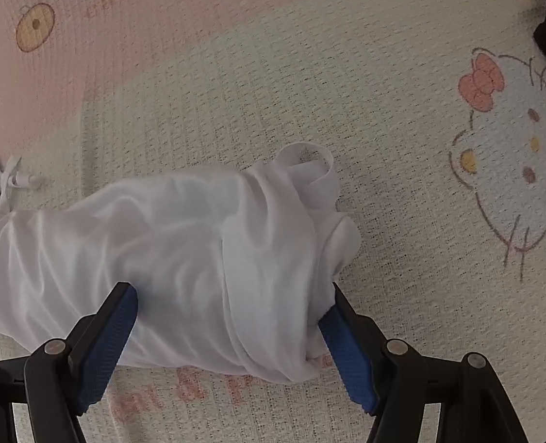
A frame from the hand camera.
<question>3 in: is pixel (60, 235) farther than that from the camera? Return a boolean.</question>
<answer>True</answer>
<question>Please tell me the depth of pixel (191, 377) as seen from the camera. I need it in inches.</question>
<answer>Approx. 6.1 in.</answer>
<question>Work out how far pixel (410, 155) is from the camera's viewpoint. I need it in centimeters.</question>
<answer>Approx. 14.5 cm.</answer>
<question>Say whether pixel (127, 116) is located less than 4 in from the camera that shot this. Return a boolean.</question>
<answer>False</answer>
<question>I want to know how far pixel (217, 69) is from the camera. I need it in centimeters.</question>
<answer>Approx. 17.5 cm.</answer>
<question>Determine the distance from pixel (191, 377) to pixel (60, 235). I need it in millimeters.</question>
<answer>Approx. 109 mm.</answer>
